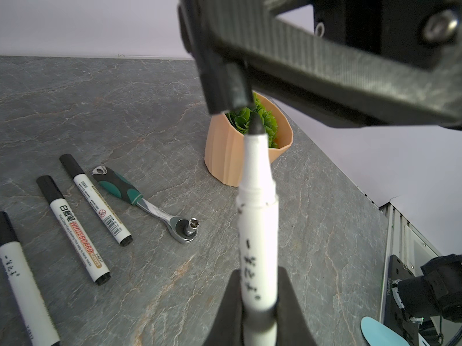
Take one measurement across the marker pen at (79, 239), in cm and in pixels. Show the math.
True size ≈ 13.8 cm
Edges: (42, 175), (104, 282)
Size in pixels = √((104 − 42)² + (282 − 175)²) = 124 px
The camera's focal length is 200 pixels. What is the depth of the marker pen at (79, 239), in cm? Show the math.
Depth = focal length × true size ÷ size in pixels = 200 × 13.8 ÷ 124 = 22.3 cm
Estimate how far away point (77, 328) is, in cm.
18.1
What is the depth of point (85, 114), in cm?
30.7
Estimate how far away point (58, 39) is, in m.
0.345
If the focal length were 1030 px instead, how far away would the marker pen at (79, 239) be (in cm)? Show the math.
Depth = focal length × true size ÷ size in pixels = 1030 × 13.8 ÷ 124 = 114.6 cm
